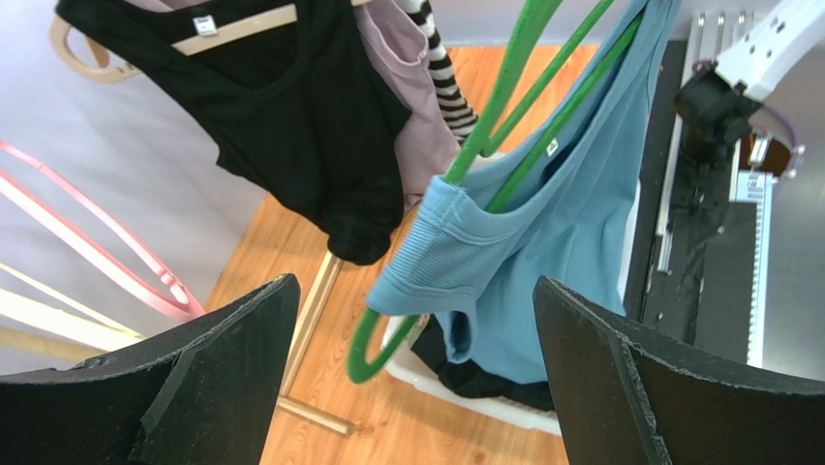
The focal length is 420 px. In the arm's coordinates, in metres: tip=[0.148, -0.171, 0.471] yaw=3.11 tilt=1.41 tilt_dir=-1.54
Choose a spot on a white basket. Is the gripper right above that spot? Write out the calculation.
White basket: at (408, 368)
Spot straight below the gripper: (532, 412)
Offset right in the image ≈ -0.145 m
Offset up in the image ≈ 0.055 m
Image right, in the arm's axes = (cos(yaw), sin(yaw)) = (cos(3.11), sin(3.11)) = (-1.000, 0.032)
Image up, in the arm's axes = (-sin(yaw), cos(yaw)) = (-0.032, -1.000)
Move = offset right × image right + offset up × image up = -0.145 × (-1.000, 0.032) + 0.055 × (-0.032, -1.000) = (0.143, -0.060) m
New position = tip + move = (0.148, -0.171) + (0.143, -0.060) = (0.291, -0.231) m
Length of the move = √(0.143² + (-0.060)²) = 0.155 m
Lined up (within 0.02 m)? 0.155 ≥ 0.02, so no
